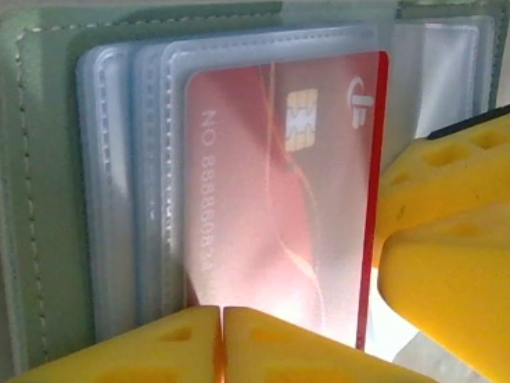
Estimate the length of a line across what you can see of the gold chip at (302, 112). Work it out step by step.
Physical size ≈ 1.1 cm
Edge pixels: (302, 90), (302, 149)
Size in the image = 149 − 90 = 59 px
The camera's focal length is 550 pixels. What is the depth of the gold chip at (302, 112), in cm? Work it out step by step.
Depth = focal length × physical size / size in the image = 550 × 1.1 / 59 = 10.3 cm
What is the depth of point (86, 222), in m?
0.08
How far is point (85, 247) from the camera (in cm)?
7.9
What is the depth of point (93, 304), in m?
0.08
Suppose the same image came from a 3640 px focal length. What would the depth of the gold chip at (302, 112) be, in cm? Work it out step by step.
Depth = focal length × physical size / size in the image = 3640 × 1.1 / 59 = 67.9 cm
